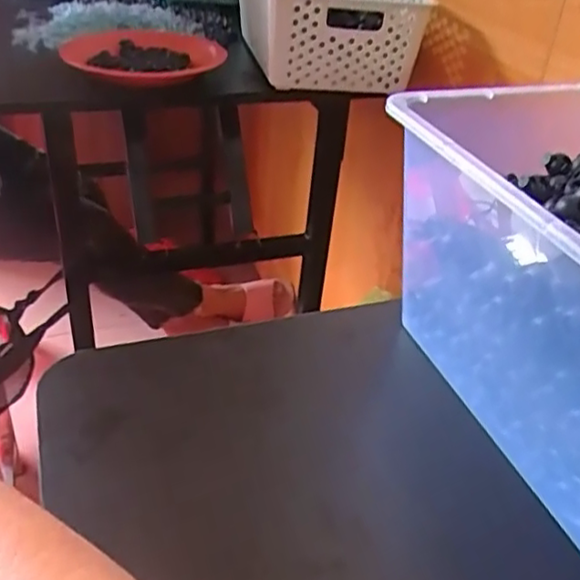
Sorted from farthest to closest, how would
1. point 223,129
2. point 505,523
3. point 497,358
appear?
point 223,129
point 505,523
point 497,358

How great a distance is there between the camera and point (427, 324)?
1.309 feet

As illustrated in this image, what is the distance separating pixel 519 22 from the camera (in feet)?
2.480

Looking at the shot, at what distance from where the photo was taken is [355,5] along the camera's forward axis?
0.771m

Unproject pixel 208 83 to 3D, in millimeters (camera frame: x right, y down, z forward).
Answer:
(-103, -260, 815)

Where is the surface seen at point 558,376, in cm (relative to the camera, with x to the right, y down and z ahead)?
(11.6, 3.7, 28.1)

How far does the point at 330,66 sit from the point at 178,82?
189 mm

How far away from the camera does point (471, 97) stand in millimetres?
385

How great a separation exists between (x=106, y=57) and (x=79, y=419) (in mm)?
646

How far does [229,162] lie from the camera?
1109 mm

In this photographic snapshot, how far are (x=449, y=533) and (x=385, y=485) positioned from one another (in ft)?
0.217

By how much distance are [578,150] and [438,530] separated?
289 millimetres

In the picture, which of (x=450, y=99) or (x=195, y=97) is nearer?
(x=450, y=99)

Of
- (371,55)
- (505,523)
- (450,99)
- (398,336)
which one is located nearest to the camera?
(450,99)

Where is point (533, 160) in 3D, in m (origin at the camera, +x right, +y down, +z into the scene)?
(0.156, -0.084, 0.416)

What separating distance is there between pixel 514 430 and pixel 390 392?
12.2cm

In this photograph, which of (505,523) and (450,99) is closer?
(450,99)

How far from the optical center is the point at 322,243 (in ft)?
3.371

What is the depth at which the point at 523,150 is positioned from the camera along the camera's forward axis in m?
0.412

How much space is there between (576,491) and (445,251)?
5.27 inches

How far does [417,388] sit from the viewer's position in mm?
450

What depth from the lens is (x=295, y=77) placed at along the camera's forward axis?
0.799 meters

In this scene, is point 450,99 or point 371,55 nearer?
point 450,99
